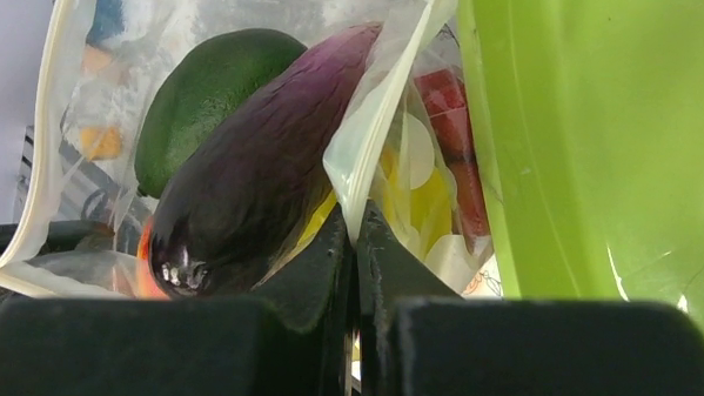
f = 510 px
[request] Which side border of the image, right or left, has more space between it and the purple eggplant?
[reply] right
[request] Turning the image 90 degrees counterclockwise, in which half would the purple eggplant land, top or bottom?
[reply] bottom
